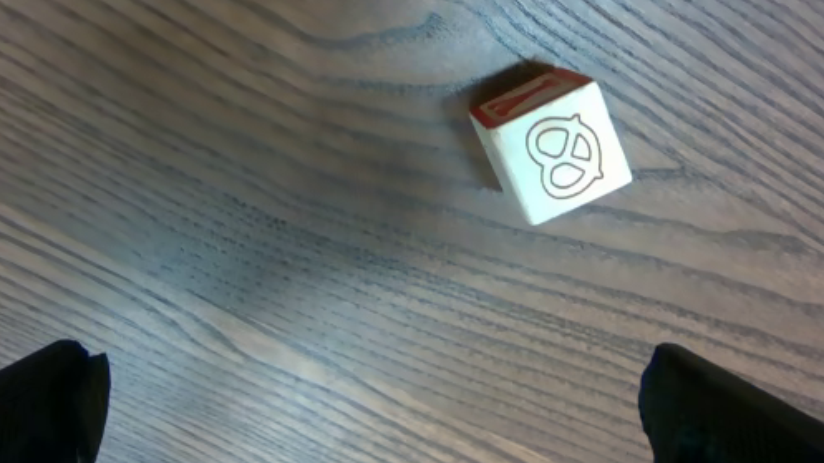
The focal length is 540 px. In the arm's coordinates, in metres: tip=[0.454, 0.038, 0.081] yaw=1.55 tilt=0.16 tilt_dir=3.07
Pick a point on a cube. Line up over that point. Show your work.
Cube: at (546, 130)
Where the gripper would land: (351, 209)
Gap right in the picture ≈ 0.050 m
Gap up in the picture ≈ 0.033 m
Picture right, in the arm's axes = (cos(yaw), sin(yaw)) = (cos(1.55), sin(1.55)) = (0.021, 1.000)
Picture up, in the arm's axes = (-sin(yaw), cos(yaw)) = (-1.000, 0.021)
Move = gap right × picture right + gap up × picture up = 0.050 × (0.021, 1.000) + 0.033 × (-1.000, 0.021) = (-0.032, 0.051) m
Goal = tip + move = (0.454, 0.038) + (-0.032, 0.051) = (0.422, 0.089) m
Distance to move = √((-0.032)² + 0.051²) = 0.060 m
Lined up to begin with (within 0.02 m)? 0.060 ≥ 0.02, so no
